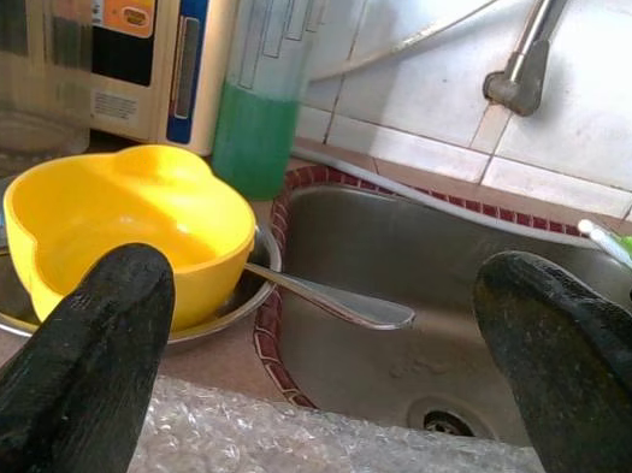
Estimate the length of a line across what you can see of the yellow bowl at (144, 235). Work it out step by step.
Actual size ≈ 9.9 cm
Edges: (7, 225), (251, 243)
Size in the image = √((251 − 7)² + (243 − 225)²) = 245 px
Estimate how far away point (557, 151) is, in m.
0.557
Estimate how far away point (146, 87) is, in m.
0.346
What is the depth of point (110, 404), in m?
0.070
